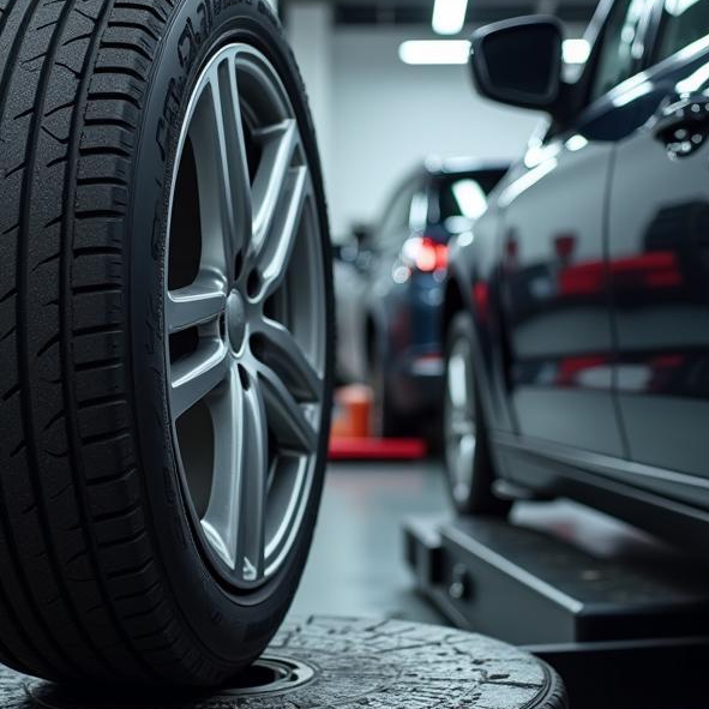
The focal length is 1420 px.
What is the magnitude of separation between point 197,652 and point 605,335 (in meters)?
1.22

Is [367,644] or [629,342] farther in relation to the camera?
[629,342]

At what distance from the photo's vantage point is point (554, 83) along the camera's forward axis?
3071mm

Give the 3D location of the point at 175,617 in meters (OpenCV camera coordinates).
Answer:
(-0.19, 0.27, 1.50)

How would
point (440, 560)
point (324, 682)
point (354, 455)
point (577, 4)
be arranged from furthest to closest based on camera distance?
point (577, 4), point (354, 455), point (440, 560), point (324, 682)

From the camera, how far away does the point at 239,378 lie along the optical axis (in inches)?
70.8

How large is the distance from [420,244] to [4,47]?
5.43 m

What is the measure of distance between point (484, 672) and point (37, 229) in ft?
2.58

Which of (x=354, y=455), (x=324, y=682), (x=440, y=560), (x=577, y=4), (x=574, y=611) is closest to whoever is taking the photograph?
(x=324, y=682)

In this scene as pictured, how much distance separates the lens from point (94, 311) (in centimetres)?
139

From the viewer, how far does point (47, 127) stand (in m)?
1.43

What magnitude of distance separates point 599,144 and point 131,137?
138 centimetres

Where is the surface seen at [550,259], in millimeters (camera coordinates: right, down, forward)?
(395, -192, 2872)

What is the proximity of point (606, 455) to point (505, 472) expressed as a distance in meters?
0.85

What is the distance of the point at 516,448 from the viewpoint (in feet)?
10.9

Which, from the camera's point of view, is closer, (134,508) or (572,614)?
(134,508)

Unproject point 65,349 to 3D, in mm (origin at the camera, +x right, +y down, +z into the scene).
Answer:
(-284, -5, 1389)

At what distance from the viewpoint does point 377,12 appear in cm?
2005

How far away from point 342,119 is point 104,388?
18745 millimetres

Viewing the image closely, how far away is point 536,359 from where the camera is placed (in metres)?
3.05

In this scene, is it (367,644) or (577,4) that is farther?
(577,4)

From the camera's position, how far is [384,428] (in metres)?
7.65

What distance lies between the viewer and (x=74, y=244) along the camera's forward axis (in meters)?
1.40
